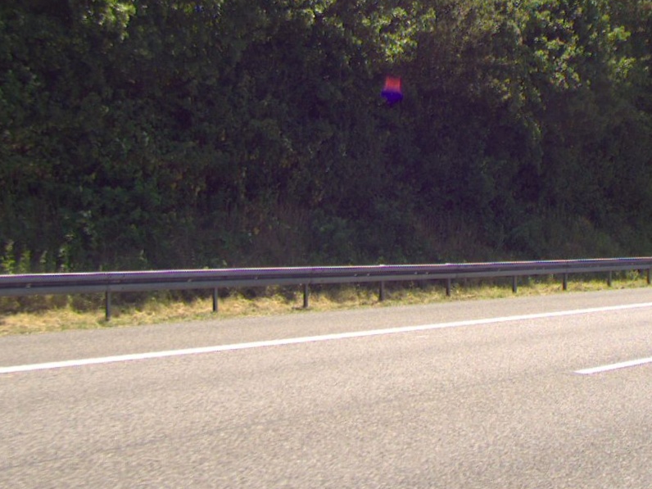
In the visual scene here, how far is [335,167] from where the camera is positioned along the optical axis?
2065 centimetres

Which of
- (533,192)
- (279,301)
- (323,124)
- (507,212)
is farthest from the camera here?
(533,192)

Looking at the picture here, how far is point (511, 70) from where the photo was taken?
78.1ft

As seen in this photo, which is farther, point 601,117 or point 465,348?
point 601,117

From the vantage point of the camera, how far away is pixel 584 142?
94.6ft

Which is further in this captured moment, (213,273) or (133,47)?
(133,47)

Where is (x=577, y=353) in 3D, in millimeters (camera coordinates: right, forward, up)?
(2926, 9338, -1218)

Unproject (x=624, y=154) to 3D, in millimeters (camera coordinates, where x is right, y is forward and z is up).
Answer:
(11134, 29676, 3233)

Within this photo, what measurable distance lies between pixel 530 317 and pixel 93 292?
7.93 m

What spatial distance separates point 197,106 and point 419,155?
710cm

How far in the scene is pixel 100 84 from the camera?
58.1 ft

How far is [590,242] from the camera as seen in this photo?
2689cm

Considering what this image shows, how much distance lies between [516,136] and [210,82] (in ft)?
39.4

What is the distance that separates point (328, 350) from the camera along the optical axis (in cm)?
983

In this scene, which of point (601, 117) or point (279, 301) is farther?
point (601, 117)

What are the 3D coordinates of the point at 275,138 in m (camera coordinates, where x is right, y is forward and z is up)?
(-1.19, 19.55, 2.45)

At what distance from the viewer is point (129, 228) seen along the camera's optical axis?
16941mm

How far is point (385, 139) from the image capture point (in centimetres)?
2183

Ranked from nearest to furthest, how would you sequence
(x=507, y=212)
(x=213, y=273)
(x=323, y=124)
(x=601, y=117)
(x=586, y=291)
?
(x=213, y=273)
(x=586, y=291)
(x=323, y=124)
(x=507, y=212)
(x=601, y=117)

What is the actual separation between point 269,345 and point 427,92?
53.2 ft

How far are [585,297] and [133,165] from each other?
9895mm

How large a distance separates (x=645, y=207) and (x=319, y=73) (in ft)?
50.0

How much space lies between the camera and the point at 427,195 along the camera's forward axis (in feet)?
78.2
